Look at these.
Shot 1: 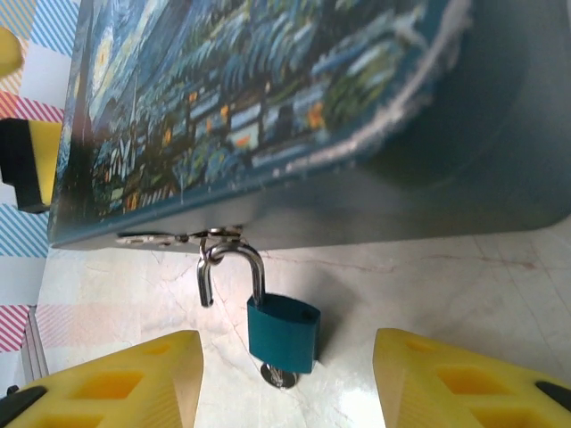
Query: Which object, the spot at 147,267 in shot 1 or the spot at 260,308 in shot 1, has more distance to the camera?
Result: The spot at 147,267 in shot 1.
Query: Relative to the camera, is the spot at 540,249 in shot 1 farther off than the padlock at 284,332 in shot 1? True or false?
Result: False.
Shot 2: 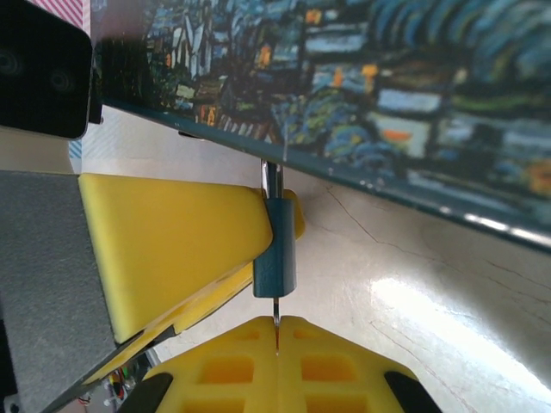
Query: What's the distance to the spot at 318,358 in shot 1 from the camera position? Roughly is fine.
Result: About 126 millimetres.
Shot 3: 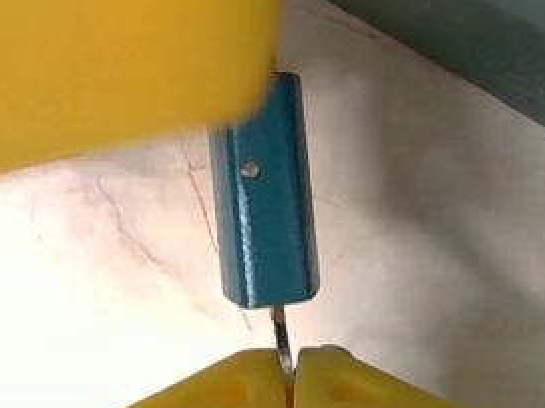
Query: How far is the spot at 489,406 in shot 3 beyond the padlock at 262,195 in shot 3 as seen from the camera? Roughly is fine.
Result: About 23 millimetres.
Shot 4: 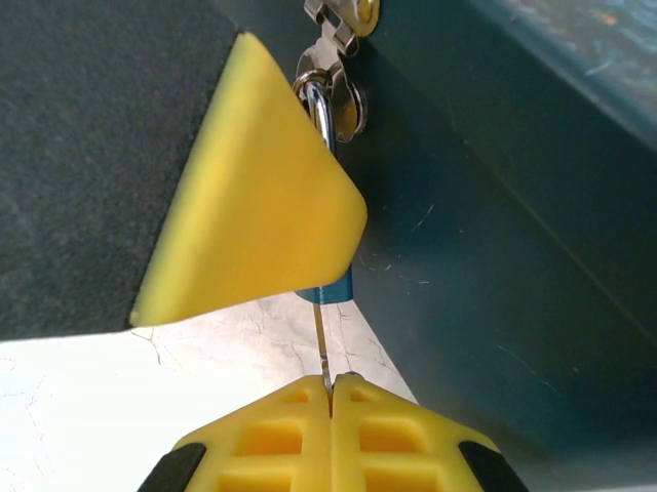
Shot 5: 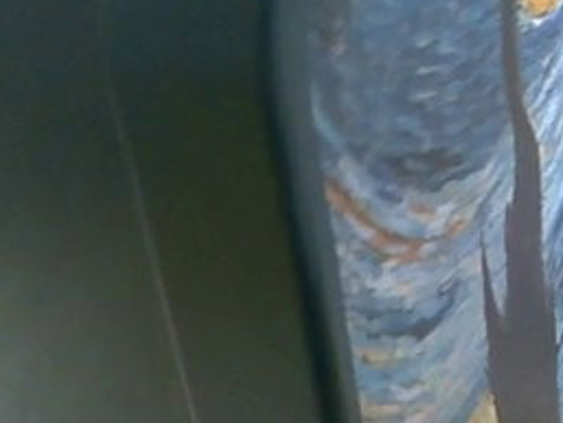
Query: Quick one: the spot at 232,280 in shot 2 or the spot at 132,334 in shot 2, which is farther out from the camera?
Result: The spot at 232,280 in shot 2.
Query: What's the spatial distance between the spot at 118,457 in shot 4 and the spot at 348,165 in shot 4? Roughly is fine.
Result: About 139 millimetres.
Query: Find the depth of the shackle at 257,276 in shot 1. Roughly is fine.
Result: About 112 millimetres.
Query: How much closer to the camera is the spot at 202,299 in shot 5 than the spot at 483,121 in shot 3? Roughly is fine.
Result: 48 millimetres.
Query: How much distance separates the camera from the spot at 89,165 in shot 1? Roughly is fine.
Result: About 108 millimetres.
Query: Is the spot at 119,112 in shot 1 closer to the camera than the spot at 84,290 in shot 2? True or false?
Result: False.
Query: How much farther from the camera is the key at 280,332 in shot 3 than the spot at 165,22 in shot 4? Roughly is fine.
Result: 57 millimetres.
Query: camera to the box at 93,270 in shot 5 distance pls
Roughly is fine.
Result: About 76 millimetres.
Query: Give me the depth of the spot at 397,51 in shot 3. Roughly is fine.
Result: About 125 millimetres.
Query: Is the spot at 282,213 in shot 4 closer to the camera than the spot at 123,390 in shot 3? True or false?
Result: True.
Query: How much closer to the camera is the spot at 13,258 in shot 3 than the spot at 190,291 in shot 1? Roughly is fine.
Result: 43 millimetres.
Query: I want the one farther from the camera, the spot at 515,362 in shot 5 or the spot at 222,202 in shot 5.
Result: The spot at 515,362 in shot 5.
